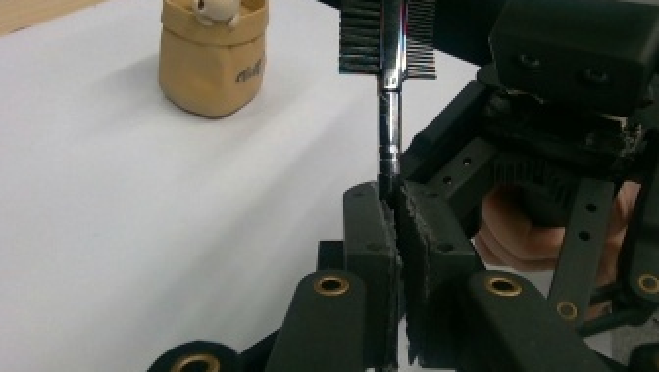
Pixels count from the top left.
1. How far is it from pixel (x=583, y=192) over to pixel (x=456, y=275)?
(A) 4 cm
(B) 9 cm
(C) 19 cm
B
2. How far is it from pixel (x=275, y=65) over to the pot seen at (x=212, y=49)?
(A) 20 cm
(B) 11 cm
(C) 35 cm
B
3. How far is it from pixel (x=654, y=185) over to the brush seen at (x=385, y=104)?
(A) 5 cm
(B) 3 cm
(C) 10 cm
C
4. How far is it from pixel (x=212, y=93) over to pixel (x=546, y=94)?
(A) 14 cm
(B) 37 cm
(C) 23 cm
C
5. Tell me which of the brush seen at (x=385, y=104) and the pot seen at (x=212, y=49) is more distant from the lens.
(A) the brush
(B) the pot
B
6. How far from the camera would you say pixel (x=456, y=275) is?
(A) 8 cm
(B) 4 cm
A
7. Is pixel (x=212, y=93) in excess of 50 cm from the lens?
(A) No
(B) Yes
A
